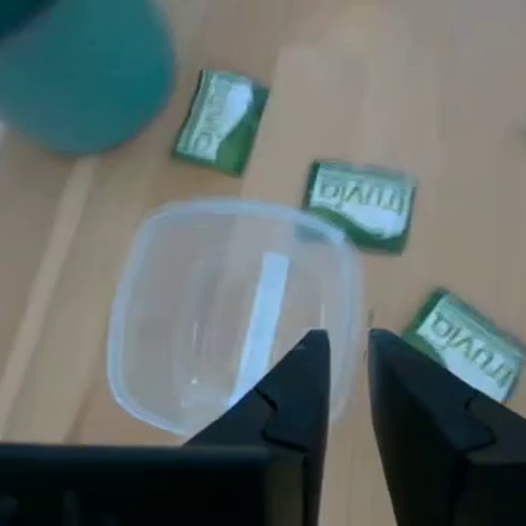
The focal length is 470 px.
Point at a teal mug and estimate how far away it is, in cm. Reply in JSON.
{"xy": [62, 63], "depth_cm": 17.9}
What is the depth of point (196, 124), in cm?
24.3
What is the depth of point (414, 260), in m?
0.22
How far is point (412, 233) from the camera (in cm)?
21.9
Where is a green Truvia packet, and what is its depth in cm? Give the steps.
Position in the image: (452, 333)
Opposite edges: (420, 311), (518, 378)
Span in the image = sqrt((518 - 420)^2 + (378 - 311)^2) = 119 px
Actual span ≈ 4.9 cm
Depth = focal length * actual span / span in the image = 470 * 4.9 / 119 = 19.4 cm
